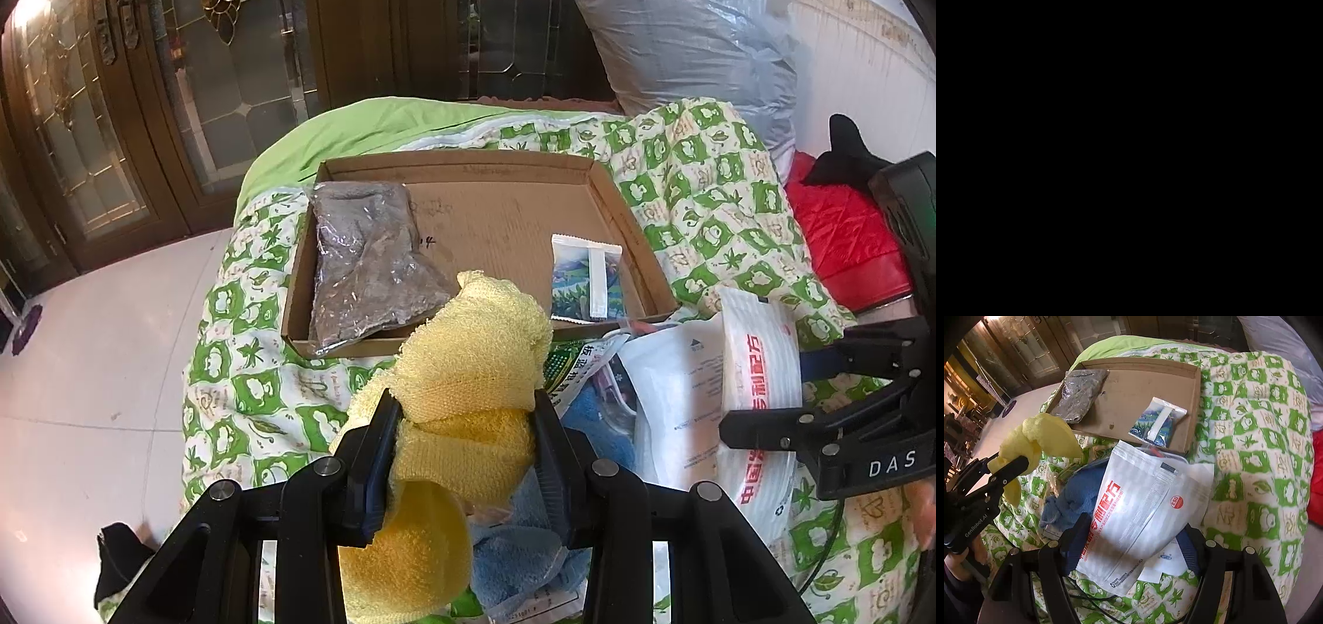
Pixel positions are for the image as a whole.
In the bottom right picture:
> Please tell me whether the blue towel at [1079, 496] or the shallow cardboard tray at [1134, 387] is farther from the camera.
The shallow cardboard tray is further.
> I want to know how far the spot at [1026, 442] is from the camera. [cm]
Around 12.7 cm.
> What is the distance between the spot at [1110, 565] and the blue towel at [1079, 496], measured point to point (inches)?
Looks like 4.1 in.
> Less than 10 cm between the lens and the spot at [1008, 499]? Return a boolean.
false
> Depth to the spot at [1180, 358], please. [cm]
Around 24.8 cm.
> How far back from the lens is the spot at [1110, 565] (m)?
About 0.099 m from the camera.
